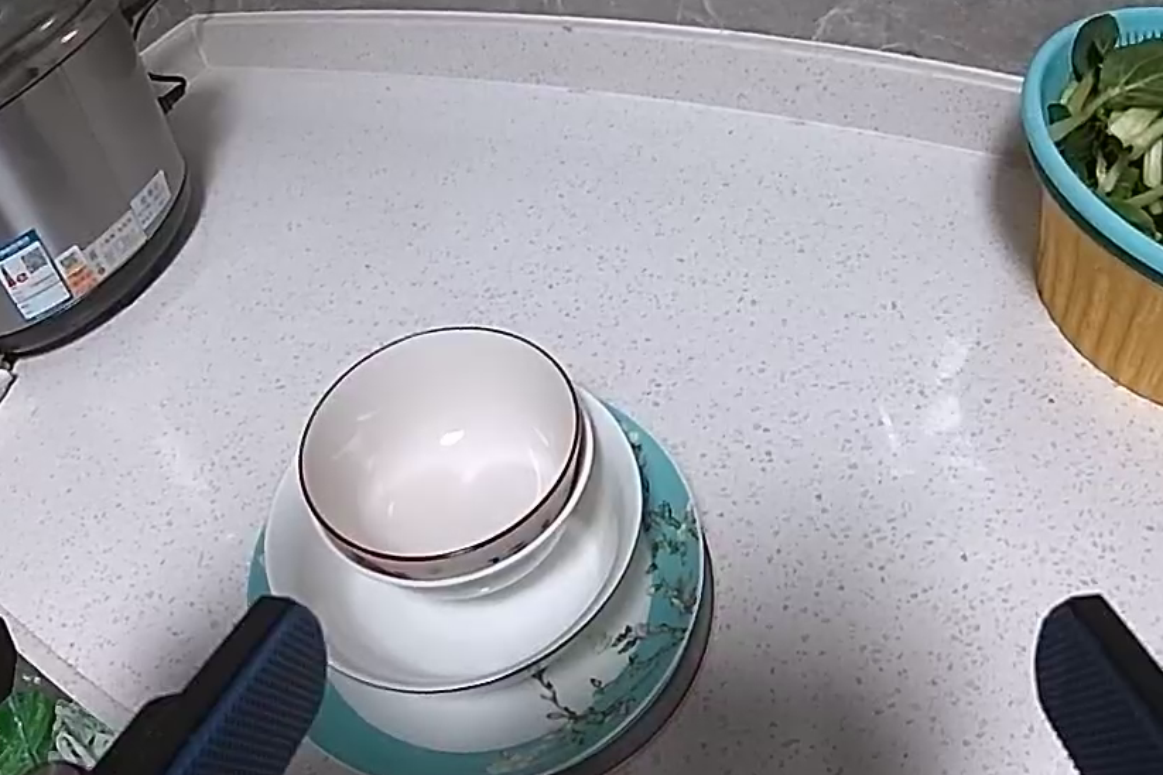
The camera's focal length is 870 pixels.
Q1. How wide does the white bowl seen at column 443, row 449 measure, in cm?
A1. 11.8 cm wide.

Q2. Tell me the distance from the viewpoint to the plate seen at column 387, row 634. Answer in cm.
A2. Somewhere near 31.7 cm.

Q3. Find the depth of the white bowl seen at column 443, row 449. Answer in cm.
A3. Estimated at 36.0 cm.

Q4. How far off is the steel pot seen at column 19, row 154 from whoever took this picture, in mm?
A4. About 449 mm from the camera.

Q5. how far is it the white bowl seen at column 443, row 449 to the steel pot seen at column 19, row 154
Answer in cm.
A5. They're about 39.4 cm apart.

